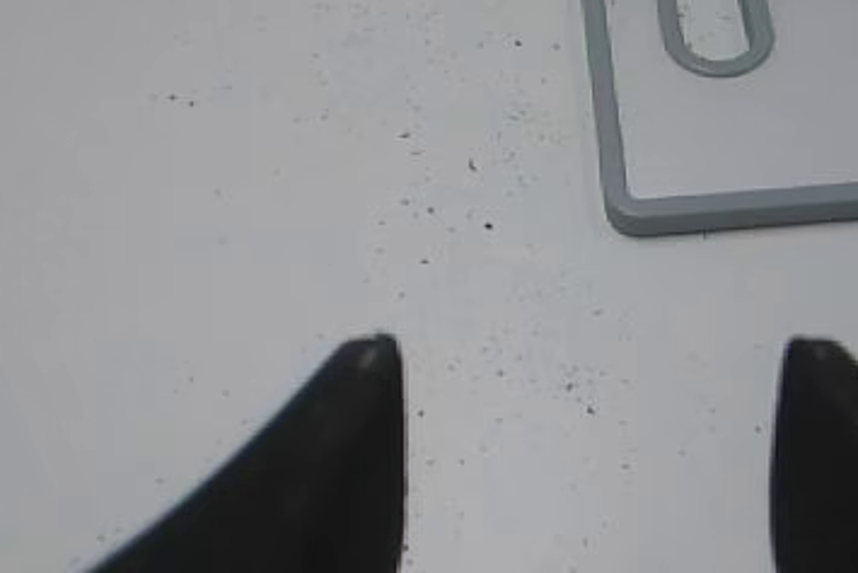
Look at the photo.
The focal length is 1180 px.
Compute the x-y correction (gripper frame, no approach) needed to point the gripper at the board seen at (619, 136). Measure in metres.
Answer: Move 0.014 metres right and 0.077 metres down.
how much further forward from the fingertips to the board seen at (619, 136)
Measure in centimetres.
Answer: The board seen at (619, 136): 27.6 centimetres.
